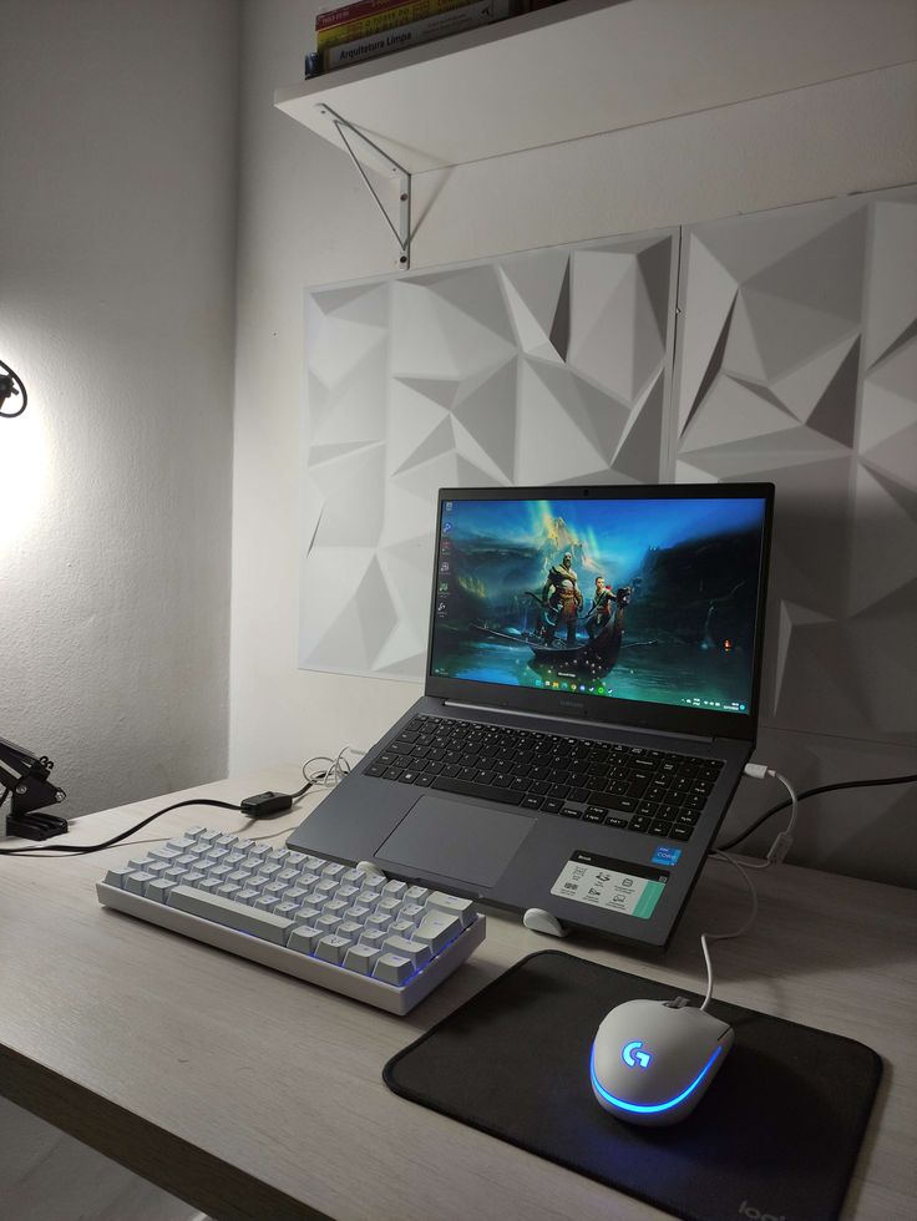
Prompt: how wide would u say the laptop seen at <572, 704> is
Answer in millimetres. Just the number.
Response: 409

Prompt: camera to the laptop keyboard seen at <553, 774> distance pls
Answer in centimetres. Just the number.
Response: 96.8

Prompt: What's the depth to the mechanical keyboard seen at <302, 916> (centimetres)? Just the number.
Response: 80.1

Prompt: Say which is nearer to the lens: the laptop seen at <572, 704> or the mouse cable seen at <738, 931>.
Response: mouse cable

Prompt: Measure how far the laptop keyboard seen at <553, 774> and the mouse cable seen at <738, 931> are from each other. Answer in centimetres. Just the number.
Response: 19.4

